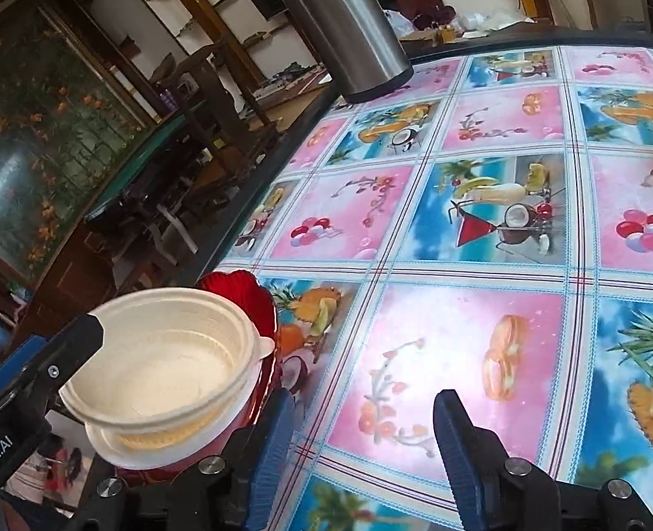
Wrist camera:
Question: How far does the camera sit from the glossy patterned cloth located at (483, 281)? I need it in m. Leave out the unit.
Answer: 0.218

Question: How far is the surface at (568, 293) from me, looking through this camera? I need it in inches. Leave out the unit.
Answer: 7.0

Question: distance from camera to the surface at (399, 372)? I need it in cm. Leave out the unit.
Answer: 21.0

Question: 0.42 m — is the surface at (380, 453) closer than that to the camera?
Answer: Yes.

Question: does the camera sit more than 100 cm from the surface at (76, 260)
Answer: Yes.

